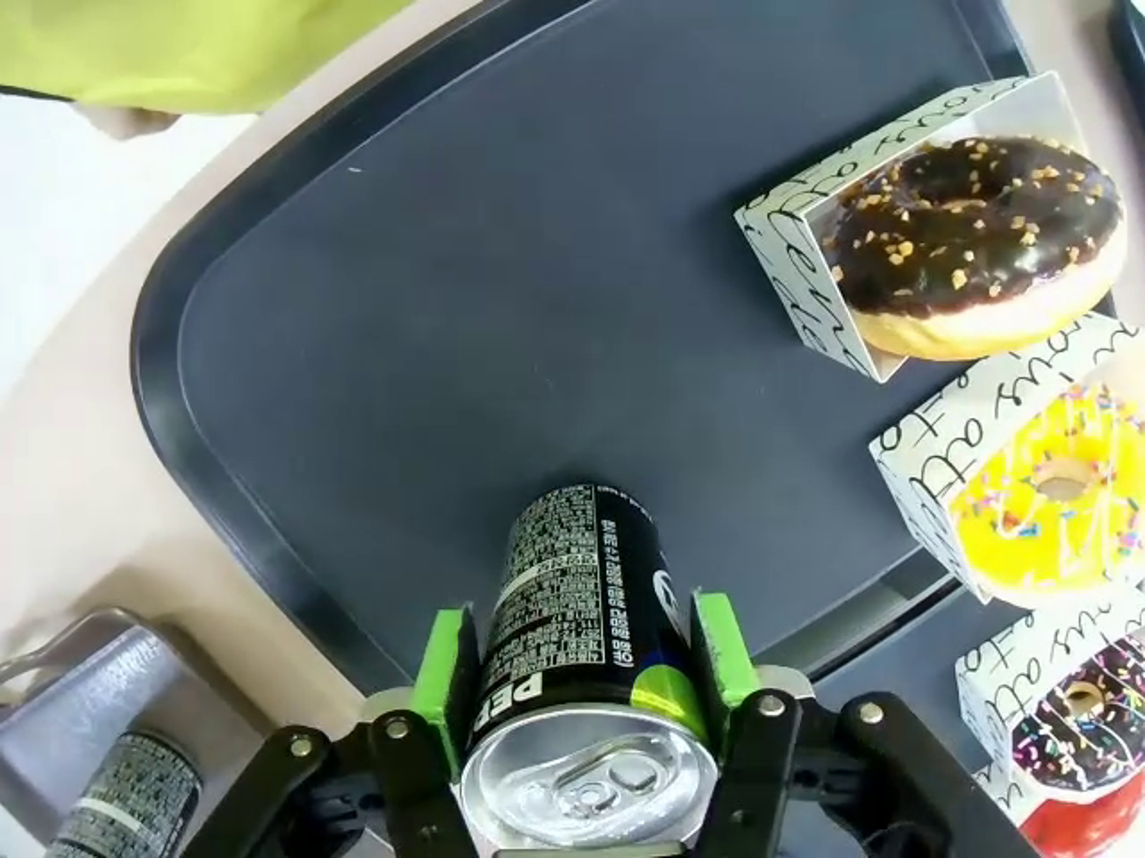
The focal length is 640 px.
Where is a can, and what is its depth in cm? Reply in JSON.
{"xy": [591, 758], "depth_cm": 10.4}
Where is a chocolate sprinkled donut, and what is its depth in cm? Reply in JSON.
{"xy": [979, 242], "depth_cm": 11.9}
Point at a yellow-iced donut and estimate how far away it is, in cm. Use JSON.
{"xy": [1047, 517], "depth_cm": 16.4}
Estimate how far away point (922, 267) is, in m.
0.125
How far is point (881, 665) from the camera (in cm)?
26.8
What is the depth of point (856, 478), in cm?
22.9
